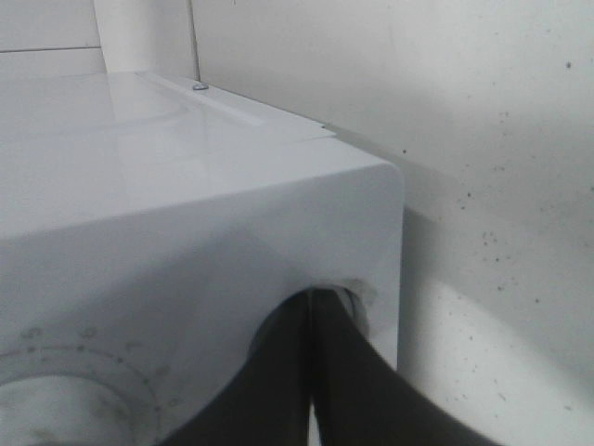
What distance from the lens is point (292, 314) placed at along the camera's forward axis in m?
0.10

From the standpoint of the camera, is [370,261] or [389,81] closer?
[370,261]

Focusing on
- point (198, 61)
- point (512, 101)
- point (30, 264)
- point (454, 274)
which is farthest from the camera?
point (198, 61)

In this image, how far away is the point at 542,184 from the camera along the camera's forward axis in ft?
0.34

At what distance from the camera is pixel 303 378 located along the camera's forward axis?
83mm

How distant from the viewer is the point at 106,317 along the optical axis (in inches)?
3.55

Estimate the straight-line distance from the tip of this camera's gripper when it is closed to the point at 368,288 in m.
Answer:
0.02

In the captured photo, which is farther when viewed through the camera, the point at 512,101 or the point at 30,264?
the point at 512,101

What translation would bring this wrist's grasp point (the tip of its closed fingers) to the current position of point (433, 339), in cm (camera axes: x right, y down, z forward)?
(4.2, 1.0, 2.3)

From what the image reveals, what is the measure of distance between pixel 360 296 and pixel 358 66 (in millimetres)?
82

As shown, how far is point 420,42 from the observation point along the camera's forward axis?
0.13 meters

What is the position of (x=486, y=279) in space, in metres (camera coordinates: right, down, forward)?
(0.049, 0.019, 0.122)

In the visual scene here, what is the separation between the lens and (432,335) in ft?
0.47

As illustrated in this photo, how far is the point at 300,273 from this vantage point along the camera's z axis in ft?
0.36

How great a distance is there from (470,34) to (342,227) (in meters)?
0.06

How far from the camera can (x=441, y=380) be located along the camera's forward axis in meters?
0.14

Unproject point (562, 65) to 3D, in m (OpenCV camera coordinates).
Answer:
(0.055, -0.029, 0.097)

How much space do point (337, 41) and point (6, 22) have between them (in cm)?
63.9

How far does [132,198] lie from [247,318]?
0.119 feet

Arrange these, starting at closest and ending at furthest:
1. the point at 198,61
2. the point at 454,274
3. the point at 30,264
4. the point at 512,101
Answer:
the point at 30,264 → the point at 512,101 → the point at 454,274 → the point at 198,61

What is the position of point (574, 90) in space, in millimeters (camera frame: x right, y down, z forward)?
(56, -23, 95)

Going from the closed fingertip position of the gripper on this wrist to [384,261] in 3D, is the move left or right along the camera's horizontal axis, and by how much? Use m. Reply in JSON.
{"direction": "right", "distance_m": 0.023}

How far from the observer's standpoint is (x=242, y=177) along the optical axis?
10.8cm

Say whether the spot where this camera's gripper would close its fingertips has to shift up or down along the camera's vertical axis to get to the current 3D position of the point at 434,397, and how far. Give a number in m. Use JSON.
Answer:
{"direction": "down", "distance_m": 0.029}
